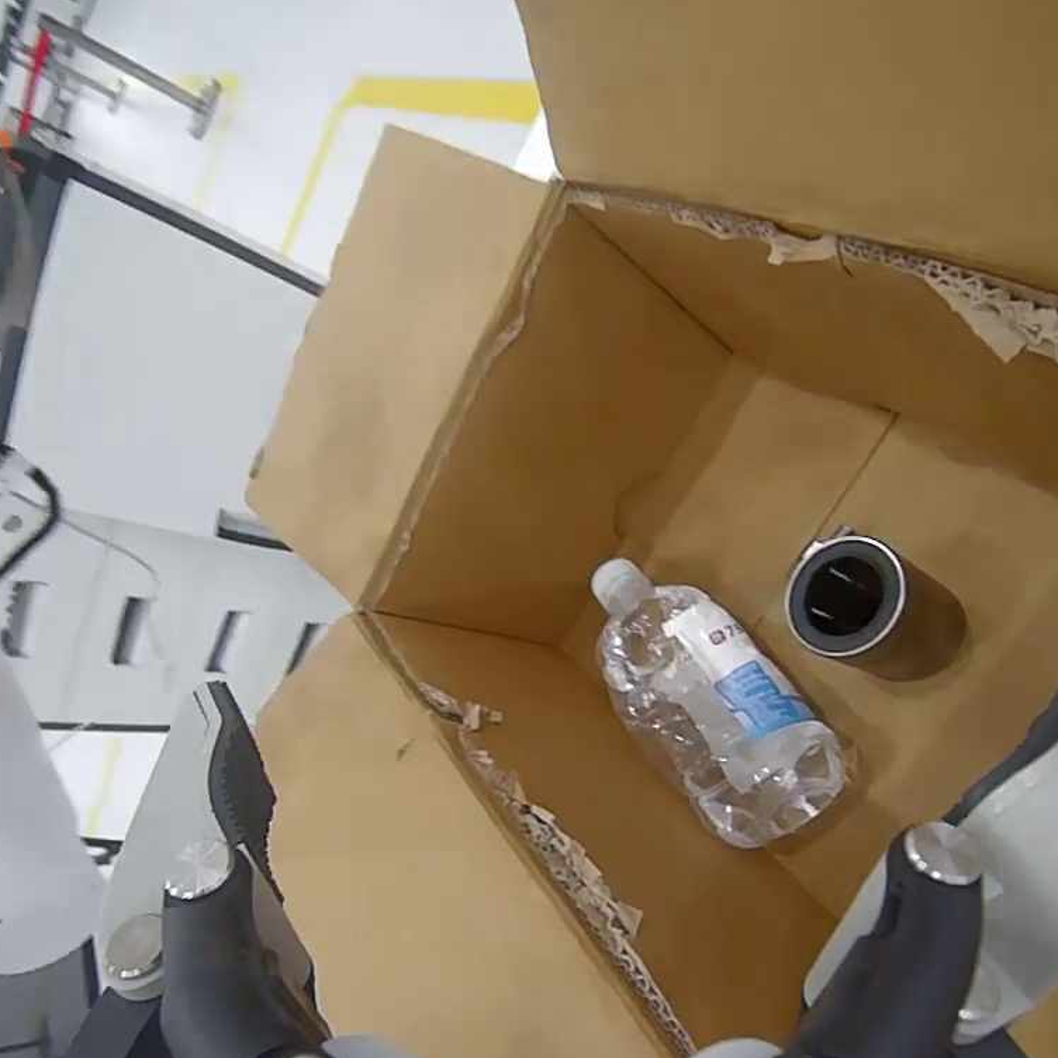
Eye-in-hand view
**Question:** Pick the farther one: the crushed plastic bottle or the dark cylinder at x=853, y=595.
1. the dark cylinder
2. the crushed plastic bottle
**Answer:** 2

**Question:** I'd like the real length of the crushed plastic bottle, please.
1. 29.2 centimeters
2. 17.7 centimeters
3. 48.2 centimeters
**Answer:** 2

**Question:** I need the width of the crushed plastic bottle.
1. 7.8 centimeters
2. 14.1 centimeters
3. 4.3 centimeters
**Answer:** 1

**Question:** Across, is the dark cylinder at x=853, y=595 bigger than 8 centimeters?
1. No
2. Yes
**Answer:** 1

